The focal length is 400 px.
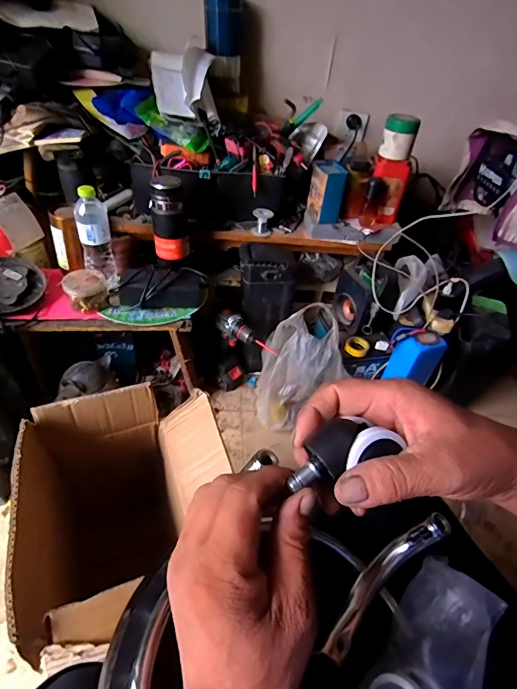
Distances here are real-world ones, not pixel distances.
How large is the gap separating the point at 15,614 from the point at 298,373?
69.3 cm

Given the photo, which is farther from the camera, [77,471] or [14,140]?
[14,140]

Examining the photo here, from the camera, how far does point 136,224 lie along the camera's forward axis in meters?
0.978

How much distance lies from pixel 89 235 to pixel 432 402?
0.789 metres

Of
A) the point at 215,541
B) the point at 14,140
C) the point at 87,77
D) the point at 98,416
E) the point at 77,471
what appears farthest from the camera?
the point at 87,77

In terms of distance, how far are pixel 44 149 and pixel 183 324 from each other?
0.468 metres

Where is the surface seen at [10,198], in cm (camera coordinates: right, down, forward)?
(-55.8, -32.9, 89.5)

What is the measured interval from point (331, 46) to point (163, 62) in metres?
0.427

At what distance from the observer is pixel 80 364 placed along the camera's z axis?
2.727ft

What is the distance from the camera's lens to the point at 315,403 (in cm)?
27.5

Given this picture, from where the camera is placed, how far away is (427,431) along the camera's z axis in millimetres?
249

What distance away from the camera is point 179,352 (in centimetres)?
92.7

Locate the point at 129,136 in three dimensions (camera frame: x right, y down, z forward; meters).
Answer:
(-0.300, -0.485, 0.928)

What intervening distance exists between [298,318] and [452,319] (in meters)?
0.410

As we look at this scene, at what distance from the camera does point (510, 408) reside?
1.216m

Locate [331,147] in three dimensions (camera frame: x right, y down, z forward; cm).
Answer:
(20.2, -54.2, 109.6)

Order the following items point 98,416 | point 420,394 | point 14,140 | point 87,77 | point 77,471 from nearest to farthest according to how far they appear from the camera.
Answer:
point 420,394 → point 98,416 → point 77,471 → point 14,140 → point 87,77

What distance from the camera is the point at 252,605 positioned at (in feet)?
0.662

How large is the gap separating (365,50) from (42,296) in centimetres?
127.1

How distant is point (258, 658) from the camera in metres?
0.196

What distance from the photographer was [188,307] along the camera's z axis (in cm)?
90.3
